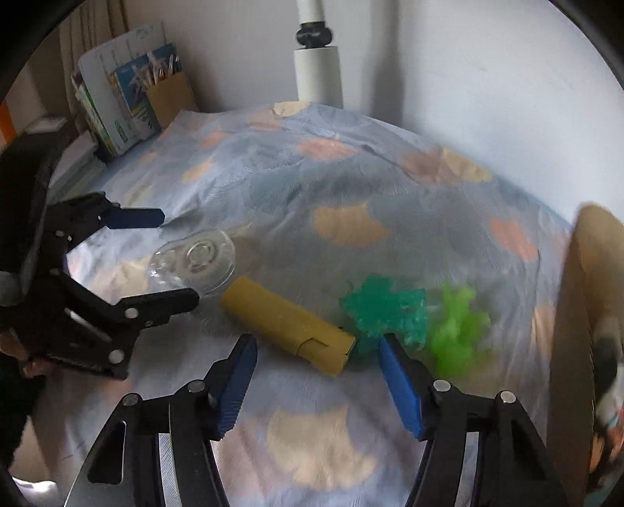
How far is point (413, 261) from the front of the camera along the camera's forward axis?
0.147m

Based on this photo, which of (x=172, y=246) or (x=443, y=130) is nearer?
(x=172, y=246)

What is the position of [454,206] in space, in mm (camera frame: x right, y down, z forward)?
(117, -58, 170)

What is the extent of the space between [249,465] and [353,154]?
23.9 centimetres

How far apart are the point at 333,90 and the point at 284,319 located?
226 mm

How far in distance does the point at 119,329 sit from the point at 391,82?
33.7 centimetres

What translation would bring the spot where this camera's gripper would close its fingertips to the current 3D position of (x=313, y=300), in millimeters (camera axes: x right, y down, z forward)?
(-2, -23, 10)

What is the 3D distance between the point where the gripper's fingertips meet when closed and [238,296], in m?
0.051

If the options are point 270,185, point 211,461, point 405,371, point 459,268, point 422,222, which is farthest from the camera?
point 270,185

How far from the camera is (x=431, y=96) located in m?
0.190

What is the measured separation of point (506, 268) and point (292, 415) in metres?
0.171

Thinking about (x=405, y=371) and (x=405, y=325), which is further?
(x=405, y=325)

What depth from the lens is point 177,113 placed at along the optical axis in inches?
14.05

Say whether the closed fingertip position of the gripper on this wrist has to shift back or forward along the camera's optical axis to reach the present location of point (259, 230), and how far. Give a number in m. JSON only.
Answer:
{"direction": "forward", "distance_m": 0.044}

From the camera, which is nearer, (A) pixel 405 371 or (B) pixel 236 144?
(A) pixel 405 371

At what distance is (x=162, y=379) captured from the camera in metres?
0.117

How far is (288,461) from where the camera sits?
0.299 feet

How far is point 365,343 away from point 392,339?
1.9cm

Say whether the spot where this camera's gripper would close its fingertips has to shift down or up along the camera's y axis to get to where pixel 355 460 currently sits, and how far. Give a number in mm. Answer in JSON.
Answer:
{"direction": "down", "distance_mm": 51}

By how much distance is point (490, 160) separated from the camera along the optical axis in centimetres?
19.9

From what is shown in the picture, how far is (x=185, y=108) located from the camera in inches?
14.11

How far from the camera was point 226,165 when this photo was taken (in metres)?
0.210

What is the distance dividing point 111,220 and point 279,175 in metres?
0.146

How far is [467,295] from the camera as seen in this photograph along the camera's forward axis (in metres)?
0.111

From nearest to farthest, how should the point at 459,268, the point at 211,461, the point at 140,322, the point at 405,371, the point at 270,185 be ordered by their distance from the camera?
the point at 211,461
the point at 405,371
the point at 140,322
the point at 459,268
the point at 270,185

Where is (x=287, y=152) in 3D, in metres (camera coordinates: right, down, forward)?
(-0.025, -0.116, 0.203)

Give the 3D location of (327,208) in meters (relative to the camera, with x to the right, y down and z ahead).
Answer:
(0.010, -0.052, 0.180)
